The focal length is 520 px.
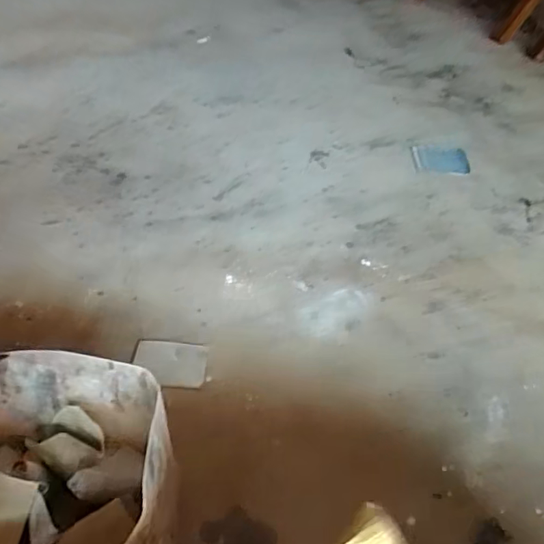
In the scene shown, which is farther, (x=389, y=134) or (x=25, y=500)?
(x=389, y=134)

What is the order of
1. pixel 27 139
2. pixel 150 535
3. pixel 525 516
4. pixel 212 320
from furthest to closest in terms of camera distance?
pixel 27 139, pixel 212 320, pixel 525 516, pixel 150 535

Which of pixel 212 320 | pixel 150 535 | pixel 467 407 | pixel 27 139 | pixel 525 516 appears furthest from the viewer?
pixel 27 139

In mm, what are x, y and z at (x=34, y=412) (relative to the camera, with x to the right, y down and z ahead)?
(-249, 147, 548)

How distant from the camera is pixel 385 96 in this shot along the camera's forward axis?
1.395 meters

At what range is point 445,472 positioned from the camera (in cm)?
63.0

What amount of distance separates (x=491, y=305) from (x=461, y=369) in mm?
152

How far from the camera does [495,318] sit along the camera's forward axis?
82.5 cm

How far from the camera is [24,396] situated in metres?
0.534

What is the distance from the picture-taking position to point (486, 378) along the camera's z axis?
737mm

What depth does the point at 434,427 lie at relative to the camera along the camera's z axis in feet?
2.218

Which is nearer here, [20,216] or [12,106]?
[20,216]

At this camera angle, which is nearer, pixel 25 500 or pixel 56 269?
pixel 25 500

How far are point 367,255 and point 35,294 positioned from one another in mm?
551

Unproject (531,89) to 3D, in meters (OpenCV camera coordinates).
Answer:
(0.723, -0.509, 1.458)

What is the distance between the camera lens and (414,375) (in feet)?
2.422

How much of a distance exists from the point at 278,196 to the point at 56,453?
65.4 cm

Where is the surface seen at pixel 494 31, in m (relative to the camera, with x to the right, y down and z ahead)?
(0.703, -0.760, 1.655)

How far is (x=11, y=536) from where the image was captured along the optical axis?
1.457 feet

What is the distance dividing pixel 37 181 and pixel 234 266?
18.42 inches

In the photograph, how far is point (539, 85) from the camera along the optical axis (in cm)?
148.5

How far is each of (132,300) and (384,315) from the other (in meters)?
0.396

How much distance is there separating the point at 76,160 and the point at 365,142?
0.649 m
